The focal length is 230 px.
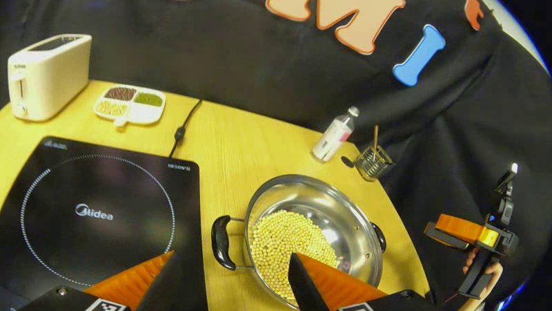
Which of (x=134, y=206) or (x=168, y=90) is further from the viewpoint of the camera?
(x=168, y=90)

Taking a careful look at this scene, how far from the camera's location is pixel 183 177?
0.968 ft

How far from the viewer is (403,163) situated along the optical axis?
3.181 ft

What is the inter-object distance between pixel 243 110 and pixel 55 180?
1.786ft

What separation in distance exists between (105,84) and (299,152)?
1.958 feet

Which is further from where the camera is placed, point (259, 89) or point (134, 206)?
point (259, 89)

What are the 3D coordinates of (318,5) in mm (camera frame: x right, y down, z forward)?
(127, -419, 424)

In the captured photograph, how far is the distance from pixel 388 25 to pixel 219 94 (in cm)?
56.2

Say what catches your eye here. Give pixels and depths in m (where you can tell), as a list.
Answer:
- steel pot (320,215): 0.388 m
- wooden table (237,139): 0.520 m
- black induction cooktop (92,222): 0.172 m
- white toaster (47,73)
- small bottle (334,133): 0.557 m
- stick (375,137): 0.676 m

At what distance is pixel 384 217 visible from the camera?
1.830 ft

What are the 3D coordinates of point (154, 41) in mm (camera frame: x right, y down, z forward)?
(-295, -344, 435)

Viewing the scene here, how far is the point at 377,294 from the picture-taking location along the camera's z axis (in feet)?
0.272

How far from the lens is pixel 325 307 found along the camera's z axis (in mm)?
77

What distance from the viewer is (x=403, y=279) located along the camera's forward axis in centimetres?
40.1

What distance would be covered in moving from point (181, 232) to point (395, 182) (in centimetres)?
109.9

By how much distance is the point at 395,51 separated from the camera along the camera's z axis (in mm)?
531

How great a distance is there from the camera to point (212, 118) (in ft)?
1.796

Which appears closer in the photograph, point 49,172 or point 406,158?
point 49,172
